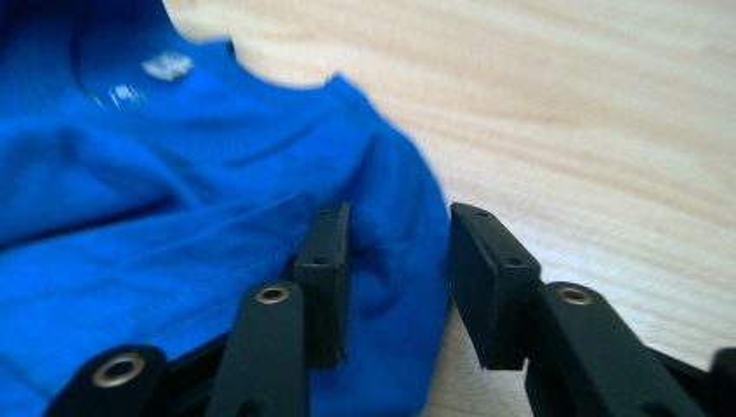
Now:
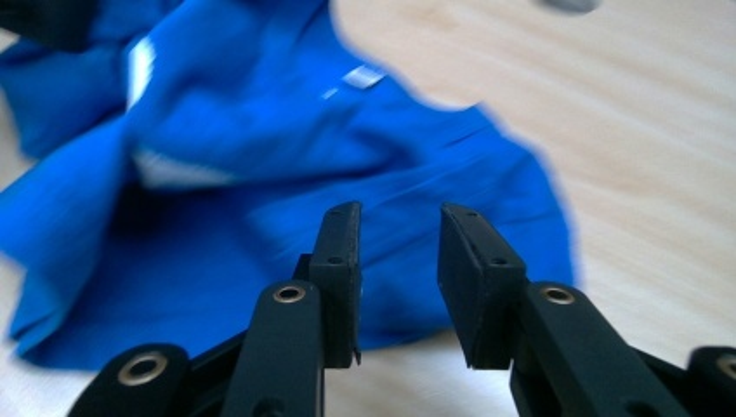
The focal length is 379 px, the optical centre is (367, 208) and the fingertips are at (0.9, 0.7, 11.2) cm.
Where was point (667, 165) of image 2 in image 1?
[610, 82]
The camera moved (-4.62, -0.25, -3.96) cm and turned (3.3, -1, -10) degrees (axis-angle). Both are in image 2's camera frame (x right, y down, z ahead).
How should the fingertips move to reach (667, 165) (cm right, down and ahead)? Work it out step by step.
Same point in image 1: (610, 82)
Lens distortion: small
With the camera's turn undone = (610, 82) rotated by (-3.3, 1, 10) degrees = (632, 149)
Shift in x = 632 - 667 = -35 px
Pixels from centre = 632 - 367 = 265 px
Depth = (focal length * move right - pixels from centre * move ahead) / shift = (379 * (-4.62) - 265 * (-3.96)) / (-35) = (-1750.98 - (-1049.4)) / (-35) = -701.58 / (-35) = 20.0 cm
Right of the camera ~ 16.0 cm
Down from the camera ~ -2.3 cm
From the fingertips = (right, down, depth) - fingertips = (16.0, -2.3, 20.0) - (0.9, 0.7, 11.2) = (15.1, -3.0, 8.8) cm
If I closed now, would that point be between the fingertips? no
